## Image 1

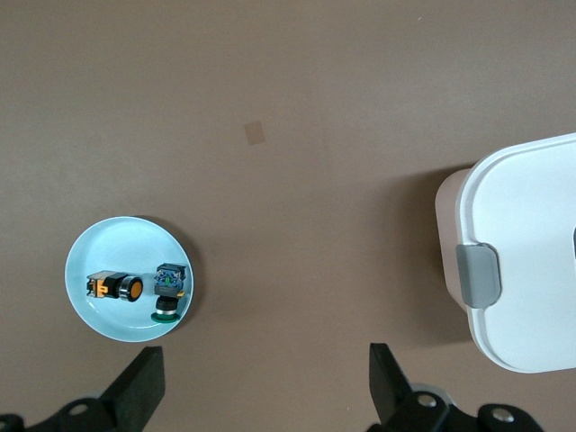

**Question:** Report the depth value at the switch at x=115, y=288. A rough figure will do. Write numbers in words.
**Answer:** Forty-seven centimetres

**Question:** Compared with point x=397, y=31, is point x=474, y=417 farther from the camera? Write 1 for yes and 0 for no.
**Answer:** 0

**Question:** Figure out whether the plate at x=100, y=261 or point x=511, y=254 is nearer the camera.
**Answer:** Point x=511, y=254

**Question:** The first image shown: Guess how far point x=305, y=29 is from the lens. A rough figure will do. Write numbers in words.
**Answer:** Forty-six centimetres

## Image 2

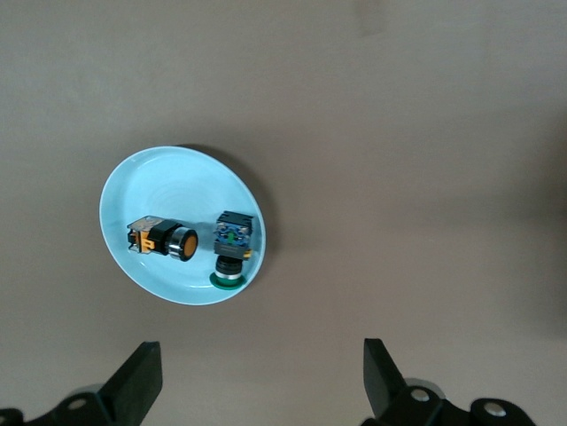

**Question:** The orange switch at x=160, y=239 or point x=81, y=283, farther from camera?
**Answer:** Point x=81, y=283

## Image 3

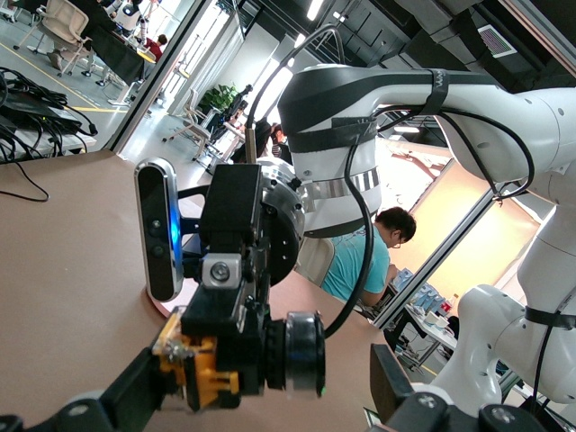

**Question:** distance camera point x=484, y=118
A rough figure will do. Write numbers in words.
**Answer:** Forty centimetres

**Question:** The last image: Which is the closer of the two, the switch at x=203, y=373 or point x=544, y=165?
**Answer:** The switch at x=203, y=373

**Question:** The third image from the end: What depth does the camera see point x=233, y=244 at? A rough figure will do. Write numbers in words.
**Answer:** Fifty centimetres

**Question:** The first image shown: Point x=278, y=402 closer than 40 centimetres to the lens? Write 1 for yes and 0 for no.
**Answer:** 0

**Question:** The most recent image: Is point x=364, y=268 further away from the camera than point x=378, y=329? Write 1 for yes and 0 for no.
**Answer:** 0

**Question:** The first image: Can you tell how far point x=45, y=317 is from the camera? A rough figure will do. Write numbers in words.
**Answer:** Fifty-two centimetres

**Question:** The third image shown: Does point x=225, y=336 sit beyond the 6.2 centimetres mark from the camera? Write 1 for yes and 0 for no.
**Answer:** 1

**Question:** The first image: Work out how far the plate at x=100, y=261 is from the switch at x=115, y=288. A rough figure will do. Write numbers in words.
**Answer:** Six centimetres

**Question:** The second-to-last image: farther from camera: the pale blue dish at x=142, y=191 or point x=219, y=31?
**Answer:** The pale blue dish at x=142, y=191

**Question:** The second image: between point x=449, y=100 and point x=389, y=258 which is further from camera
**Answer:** Point x=389, y=258

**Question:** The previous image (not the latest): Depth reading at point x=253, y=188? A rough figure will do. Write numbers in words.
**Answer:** Thirty-six centimetres

